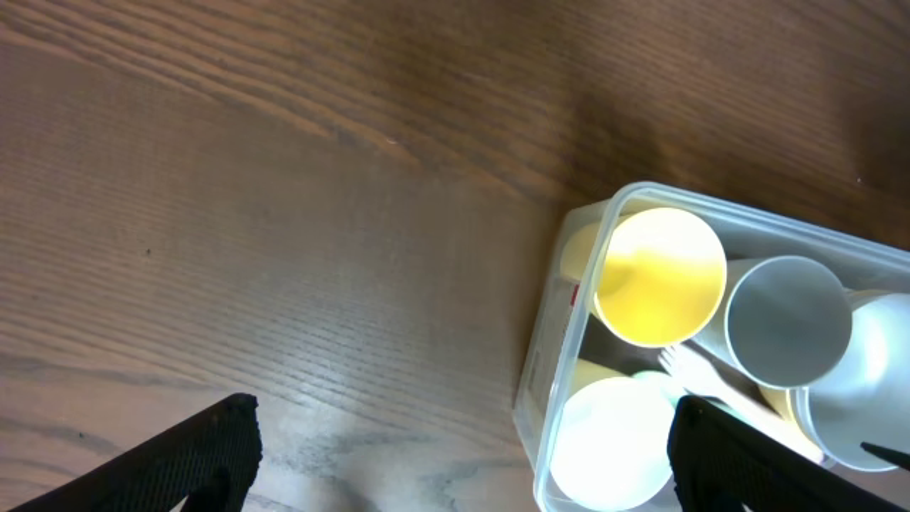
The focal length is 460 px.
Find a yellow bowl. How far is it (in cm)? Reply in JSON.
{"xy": [659, 296], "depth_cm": 28.6}
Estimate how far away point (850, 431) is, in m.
0.324
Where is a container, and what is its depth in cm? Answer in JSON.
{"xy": [759, 235], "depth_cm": 25.9}
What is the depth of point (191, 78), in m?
0.293
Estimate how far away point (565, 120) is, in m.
0.326
